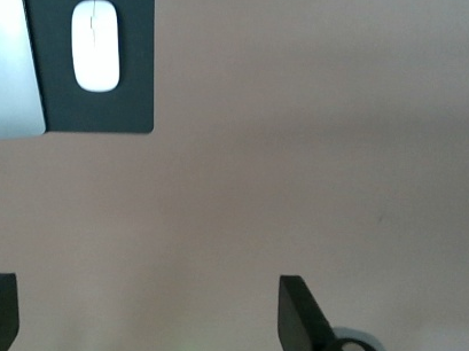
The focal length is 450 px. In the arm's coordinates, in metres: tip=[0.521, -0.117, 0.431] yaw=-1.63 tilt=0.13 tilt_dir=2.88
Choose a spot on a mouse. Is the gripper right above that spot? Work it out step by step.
Mouse: at (94, 32)
Going straight down, the gripper lands at: (176, 106)
Gap right in the picture: about -0.101 m
Gap up in the picture: about 0.098 m
Picture right, in the arm's axes = (cos(yaw), sin(yaw)) = (cos(-1.63), sin(-1.63)) = (-0.059, -0.998)
Picture up, in the arm's axes = (-sin(yaw), cos(yaw)) = (0.998, -0.059)
Move = gap right * picture right + gap up * picture up = -0.101 * (-0.059, -0.998) + 0.098 * (0.998, -0.059) = (0.104, 0.095) m
New position = tip + move = (0.521, -0.117) + (0.104, 0.095) = (0.625, -0.022) m
Length of the move = sqrt(0.104^2 + 0.095^2) = 0.141 m
Lined up (within 0.02 m)? 0.141 >= 0.02, so no
